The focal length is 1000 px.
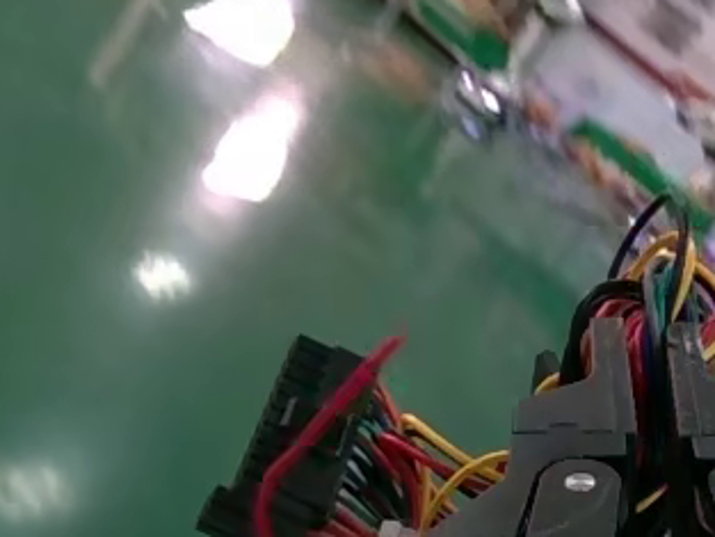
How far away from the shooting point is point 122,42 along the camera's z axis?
4.750 metres

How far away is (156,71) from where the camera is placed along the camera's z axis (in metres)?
4.683

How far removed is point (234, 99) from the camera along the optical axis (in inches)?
197.20

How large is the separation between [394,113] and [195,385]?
435.1 centimetres

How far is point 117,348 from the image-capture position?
2.719 meters

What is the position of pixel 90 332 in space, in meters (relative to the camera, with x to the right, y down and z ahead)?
(-0.654, 0.168, 2.716)

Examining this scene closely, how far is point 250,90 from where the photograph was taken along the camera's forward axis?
5.323 m

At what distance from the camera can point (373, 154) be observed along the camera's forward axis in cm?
569.6

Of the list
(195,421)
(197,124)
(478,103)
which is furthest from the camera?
(478,103)

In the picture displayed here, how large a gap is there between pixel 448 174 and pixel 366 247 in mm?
2113

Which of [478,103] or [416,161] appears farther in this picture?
[478,103]

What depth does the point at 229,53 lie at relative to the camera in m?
5.619

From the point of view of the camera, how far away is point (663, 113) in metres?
8.726

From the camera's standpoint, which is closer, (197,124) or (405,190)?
(197,124)

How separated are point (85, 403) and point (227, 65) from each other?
10.668 feet

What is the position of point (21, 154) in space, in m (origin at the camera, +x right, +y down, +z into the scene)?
(-0.978, -0.334, 3.320)

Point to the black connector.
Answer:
(272, 453)

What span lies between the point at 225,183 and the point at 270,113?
1201 millimetres
